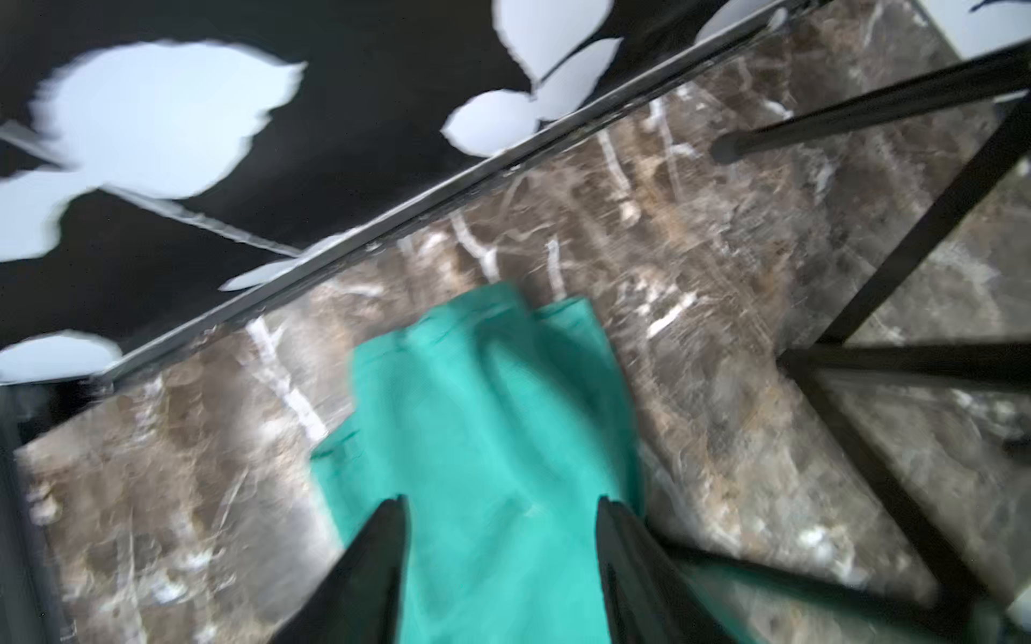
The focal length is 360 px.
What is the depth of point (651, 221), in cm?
25.2
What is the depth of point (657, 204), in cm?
25.3
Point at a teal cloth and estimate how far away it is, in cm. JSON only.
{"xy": [492, 425], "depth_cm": 19.1}
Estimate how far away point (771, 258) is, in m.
0.24
